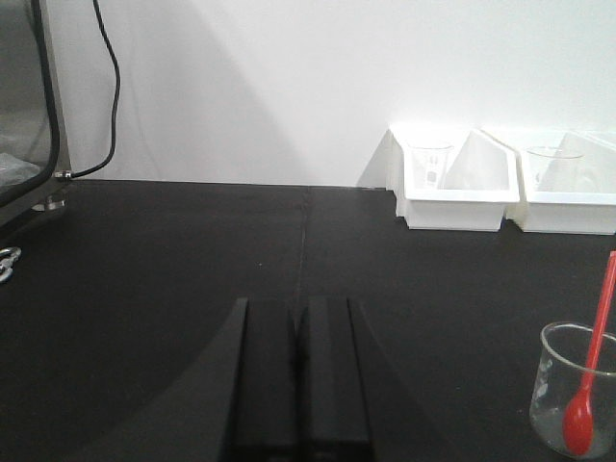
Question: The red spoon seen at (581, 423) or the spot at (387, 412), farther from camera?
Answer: red spoon seen at (581, 423)

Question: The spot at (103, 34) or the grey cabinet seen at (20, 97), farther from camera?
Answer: spot at (103, 34)

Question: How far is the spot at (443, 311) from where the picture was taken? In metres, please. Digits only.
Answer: 0.485

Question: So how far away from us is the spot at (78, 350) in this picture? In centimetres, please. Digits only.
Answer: 41.6

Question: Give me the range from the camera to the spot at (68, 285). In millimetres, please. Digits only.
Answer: 522

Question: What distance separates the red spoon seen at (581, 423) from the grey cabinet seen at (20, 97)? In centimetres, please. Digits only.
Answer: 72.8

